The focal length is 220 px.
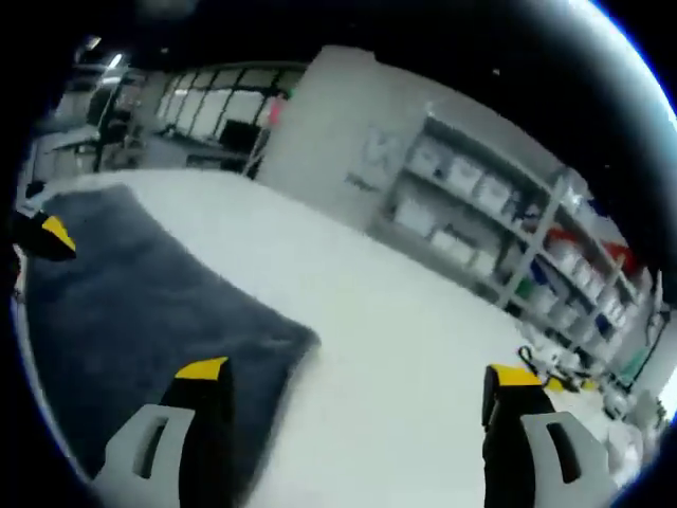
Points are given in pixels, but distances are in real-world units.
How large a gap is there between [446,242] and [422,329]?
1892 millimetres

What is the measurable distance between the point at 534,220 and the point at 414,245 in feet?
5.31

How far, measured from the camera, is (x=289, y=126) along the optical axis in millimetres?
2423

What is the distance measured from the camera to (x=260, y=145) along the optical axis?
235.7 centimetres

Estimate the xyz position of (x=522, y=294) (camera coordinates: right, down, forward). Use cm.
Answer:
(200.0, 35.7, 209.7)

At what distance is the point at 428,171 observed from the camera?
1.89m

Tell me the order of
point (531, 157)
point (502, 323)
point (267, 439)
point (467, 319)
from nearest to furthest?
point (267, 439)
point (467, 319)
point (502, 323)
point (531, 157)

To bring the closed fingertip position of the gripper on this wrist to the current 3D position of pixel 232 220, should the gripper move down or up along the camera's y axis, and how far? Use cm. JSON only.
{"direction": "up", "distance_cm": 16.4}

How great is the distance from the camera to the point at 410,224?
2.16m

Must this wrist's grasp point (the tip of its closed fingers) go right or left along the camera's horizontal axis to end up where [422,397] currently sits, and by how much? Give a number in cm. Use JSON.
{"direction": "right", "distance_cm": 8.3}

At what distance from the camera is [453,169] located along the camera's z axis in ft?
5.42

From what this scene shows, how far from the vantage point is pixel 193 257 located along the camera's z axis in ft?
0.98

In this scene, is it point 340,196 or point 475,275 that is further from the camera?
point 340,196

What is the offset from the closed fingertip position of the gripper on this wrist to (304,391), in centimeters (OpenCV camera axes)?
(-6.2, 7.6, 7.7)

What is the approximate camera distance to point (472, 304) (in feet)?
2.45

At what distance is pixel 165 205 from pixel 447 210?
2.53 metres

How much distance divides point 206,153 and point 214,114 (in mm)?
2810

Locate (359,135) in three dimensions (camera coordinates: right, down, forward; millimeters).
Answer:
(76, -1521, 2357)

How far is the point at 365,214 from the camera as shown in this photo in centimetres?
259.1

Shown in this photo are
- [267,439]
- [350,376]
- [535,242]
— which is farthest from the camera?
[535,242]

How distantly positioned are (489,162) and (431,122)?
771 millimetres

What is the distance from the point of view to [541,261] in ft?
7.15

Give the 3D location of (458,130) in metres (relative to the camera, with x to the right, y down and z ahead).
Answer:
(0.934, -1.183, 1.573)

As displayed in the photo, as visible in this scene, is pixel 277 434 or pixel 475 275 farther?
pixel 475 275

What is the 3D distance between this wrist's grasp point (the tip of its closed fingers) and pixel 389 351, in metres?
0.22

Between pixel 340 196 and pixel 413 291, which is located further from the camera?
pixel 340 196

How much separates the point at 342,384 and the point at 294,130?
9.723 feet
